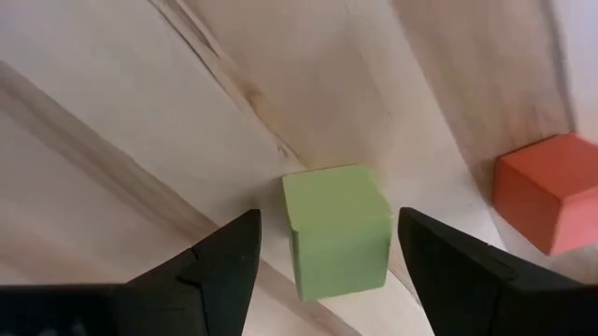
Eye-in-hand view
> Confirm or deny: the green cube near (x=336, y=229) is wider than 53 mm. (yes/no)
No
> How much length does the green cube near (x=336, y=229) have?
41 mm
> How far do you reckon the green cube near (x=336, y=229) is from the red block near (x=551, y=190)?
74 mm
